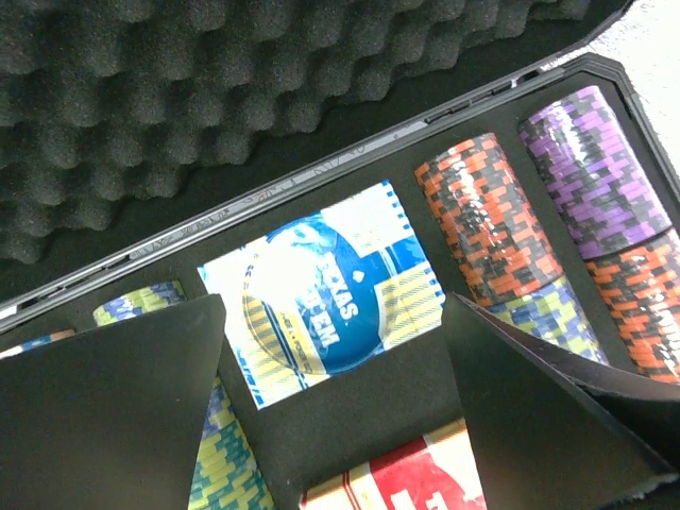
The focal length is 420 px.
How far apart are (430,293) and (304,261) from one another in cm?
5.4

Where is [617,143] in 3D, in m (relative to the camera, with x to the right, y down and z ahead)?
(0.116, -0.047, 0.170)

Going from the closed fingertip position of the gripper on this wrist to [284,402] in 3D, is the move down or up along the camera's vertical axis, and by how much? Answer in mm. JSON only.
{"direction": "down", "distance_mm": 45}

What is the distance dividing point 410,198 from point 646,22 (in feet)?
0.642

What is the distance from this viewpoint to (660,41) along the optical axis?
0.795 feet

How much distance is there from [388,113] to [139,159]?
10.3cm

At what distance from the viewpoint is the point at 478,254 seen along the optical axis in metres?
0.171

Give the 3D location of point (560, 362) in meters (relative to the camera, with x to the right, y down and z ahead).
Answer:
(0.047, 0.022, 0.087)

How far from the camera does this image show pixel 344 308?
0.566ft

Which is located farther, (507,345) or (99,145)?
(99,145)

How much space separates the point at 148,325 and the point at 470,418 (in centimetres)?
9.4

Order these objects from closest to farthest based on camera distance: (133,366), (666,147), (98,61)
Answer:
(133,366), (98,61), (666,147)

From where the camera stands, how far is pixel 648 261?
16.7 centimetres

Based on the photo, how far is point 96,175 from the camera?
0.154 metres

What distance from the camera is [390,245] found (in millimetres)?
175

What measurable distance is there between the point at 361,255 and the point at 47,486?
12.8 centimetres

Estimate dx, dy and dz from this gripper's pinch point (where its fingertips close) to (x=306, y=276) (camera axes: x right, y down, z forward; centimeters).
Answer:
(-1.1, -0.9, 2.4)

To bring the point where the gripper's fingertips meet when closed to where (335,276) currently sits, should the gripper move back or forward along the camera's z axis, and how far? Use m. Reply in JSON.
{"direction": "forward", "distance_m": 0.024}

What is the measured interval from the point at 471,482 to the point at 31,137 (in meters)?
0.200

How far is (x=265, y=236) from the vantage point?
17.6cm

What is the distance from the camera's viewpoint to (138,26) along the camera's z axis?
114 mm

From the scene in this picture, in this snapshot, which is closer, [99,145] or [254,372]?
[99,145]

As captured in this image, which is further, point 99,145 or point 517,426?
point 99,145

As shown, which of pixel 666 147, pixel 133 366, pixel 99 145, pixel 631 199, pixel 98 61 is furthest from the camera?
pixel 666 147

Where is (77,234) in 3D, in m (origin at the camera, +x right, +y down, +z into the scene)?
(-0.112, -0.010, 0.178)

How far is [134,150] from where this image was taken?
15.1 cm

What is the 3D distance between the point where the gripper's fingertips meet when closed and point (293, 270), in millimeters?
32
